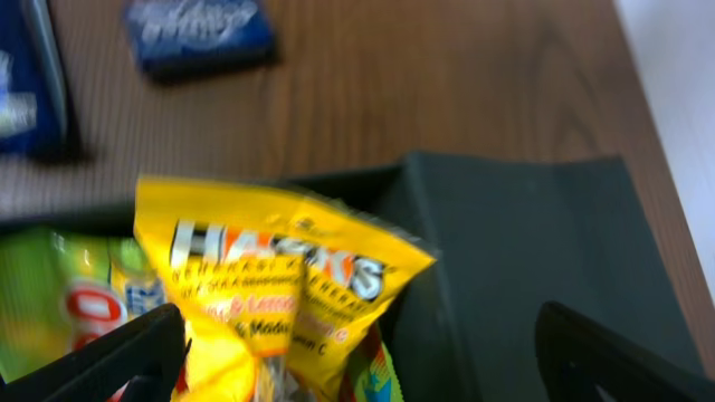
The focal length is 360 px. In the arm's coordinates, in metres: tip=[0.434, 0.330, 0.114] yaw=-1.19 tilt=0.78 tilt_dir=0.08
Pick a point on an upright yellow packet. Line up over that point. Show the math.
Upright yellow packet: pixel (268, 292)
Where the gripper would land: (310, 324)
Error right in the image ≈ -0.019 m
Error up in the image ≈ 0.012 m
Image right, in the arm's axes = (cos(yaw), sin(yaw)) = (cos(-1.19), sin(-1.19)) = (0.372, -0.928)
Image up, in the arm's axes = (-sin(yaw), cos(yaw)) = (0.928, 0.372)
Move = error right · image right + error up · image up = -0.019 · (0.372, -0.928) + 0.012 · (0.928, 0.372) = (0.004, 0.022) m
New position = tip + move = (0.434, 0.330) + (0.004, 0.022) = (0.438, 0.352) m
Length of the move = √(0.004² + 0.022²) = 0.022 m
Lined up to begin with (within 0.02 m)? 0.022 ≥ 0.02, so no
